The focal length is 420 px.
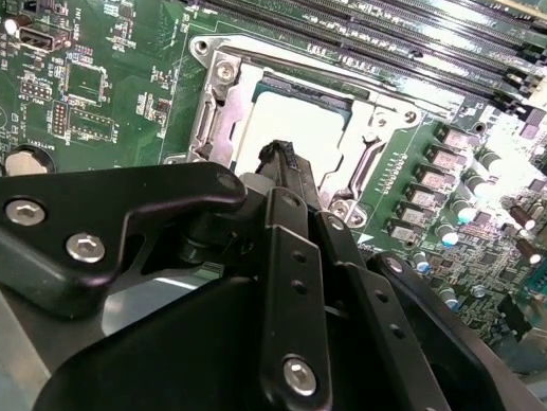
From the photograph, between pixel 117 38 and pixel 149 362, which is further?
pixel 117 38

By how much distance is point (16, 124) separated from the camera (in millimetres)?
189

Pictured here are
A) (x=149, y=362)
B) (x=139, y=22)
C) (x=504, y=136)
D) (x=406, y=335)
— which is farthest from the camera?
(x=504, y=136)

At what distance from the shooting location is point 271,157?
0.536ft

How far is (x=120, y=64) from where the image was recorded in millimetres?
175

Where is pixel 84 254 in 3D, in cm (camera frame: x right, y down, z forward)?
(-3.3, 0.9, 7.1)

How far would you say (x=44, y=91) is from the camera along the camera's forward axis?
18.1cm

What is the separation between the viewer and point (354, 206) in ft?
0.684

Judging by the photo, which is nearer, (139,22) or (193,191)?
(193,191)

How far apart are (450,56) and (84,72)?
15.4 cm

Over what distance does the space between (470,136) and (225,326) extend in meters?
0.156

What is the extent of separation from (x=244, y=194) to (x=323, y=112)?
7.7 centimetres

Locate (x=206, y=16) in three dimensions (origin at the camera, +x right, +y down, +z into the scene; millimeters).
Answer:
(-27, -76, 166)

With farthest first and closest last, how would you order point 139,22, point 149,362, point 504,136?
point 504,136
point 139,22
point 149,362

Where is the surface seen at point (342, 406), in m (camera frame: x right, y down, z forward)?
(0.012, 0.035, 0.073)

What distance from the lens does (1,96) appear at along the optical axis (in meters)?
0.182

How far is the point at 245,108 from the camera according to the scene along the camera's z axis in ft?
0.581

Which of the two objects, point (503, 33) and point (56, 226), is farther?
point (503, 33)

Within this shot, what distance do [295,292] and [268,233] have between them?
0.073ft

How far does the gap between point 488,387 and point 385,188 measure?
0.405 ft

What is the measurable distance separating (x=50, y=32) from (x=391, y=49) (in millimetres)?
137

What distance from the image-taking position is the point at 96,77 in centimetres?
17.8

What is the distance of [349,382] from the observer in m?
0.079
